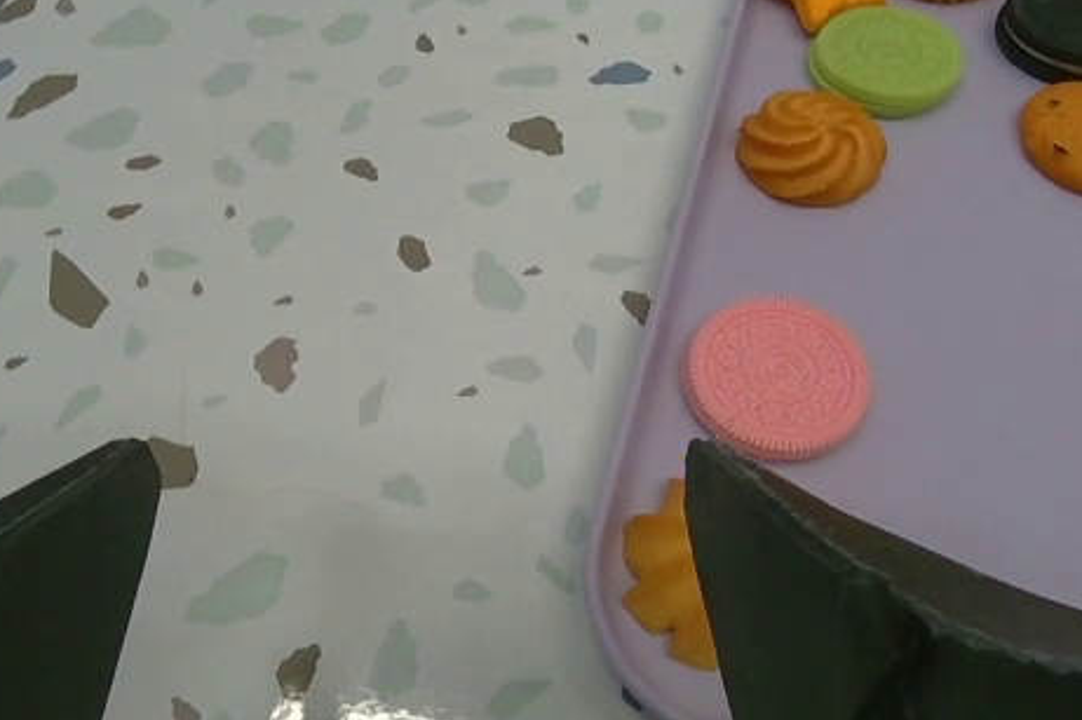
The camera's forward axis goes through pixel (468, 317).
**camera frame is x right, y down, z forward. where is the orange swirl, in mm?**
(96, -48, 256)

